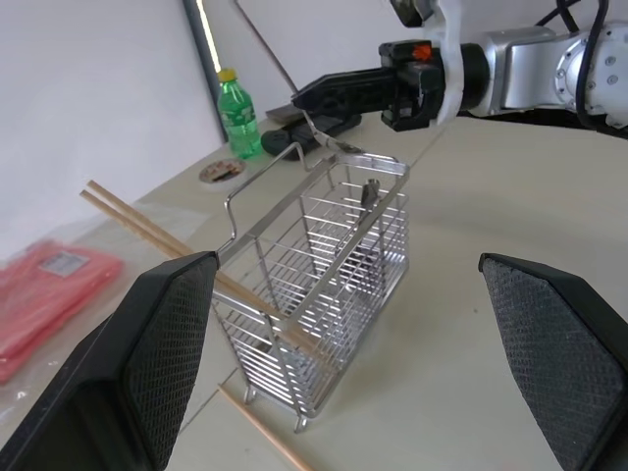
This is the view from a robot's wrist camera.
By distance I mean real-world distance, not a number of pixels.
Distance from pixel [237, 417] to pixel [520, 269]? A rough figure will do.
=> 304mm
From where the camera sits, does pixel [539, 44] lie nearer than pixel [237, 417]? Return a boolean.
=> true
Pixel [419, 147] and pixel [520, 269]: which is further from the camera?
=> pixel [419, 147]
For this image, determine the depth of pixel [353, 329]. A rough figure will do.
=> 361mm
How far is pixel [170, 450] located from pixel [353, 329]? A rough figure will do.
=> 300mm
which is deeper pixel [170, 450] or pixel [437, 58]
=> pixel [437, 58]
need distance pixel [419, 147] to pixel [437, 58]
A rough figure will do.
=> 385mm
